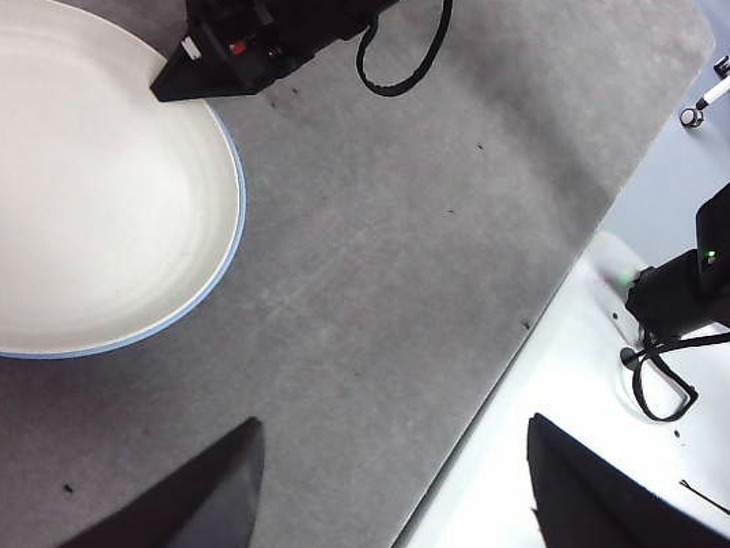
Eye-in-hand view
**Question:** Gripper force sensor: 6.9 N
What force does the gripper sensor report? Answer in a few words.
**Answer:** 6.9 N

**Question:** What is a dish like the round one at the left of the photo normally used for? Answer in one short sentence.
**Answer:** It is normally used for holding or serving food.

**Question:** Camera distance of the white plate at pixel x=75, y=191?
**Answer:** 334 millimeters

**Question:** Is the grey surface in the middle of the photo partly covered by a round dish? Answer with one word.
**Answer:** Yes

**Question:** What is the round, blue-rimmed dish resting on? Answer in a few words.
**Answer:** A grey surface

